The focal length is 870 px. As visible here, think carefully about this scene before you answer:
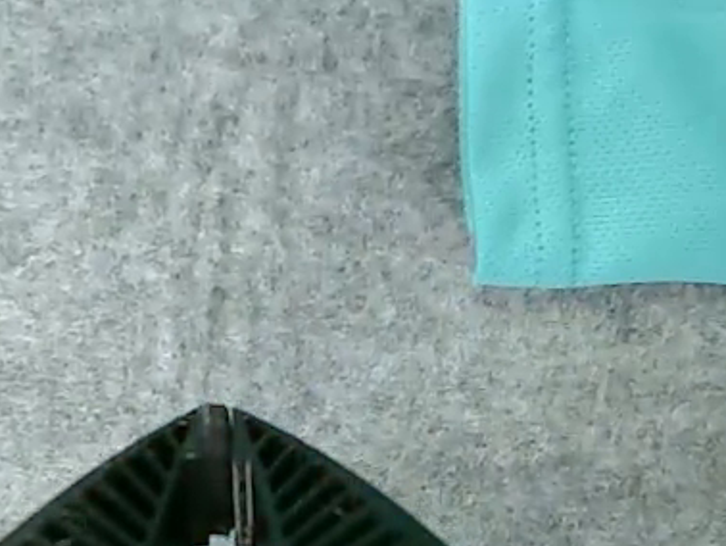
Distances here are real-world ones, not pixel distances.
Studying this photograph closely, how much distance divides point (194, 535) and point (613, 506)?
0.412ft

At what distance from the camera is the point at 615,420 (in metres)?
0.204

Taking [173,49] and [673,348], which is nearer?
[173,49]

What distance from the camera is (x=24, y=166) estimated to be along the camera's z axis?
177 mm

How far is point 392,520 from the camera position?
0.103 meters

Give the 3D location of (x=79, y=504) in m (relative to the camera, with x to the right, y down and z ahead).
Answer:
(-0.034, 0.028, 0.102)

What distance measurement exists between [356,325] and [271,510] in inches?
3.53

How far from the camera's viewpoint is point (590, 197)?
182 millimetres

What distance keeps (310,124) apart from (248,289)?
3.8cm

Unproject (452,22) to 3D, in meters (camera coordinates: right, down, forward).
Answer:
(0.017, -0.049, 0.175)

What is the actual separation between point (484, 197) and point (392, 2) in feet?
0.139

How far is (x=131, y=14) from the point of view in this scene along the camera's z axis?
0.557ft

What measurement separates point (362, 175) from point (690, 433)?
96 millimetres

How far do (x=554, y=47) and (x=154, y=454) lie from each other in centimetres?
11.1

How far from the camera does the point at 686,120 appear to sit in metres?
0.182

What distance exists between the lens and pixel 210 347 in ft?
0.627

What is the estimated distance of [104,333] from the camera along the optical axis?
0.188m

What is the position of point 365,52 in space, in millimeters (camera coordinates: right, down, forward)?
(0, -44, 175)

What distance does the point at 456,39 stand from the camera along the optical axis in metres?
0.176

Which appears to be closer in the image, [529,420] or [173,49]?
[173,49]
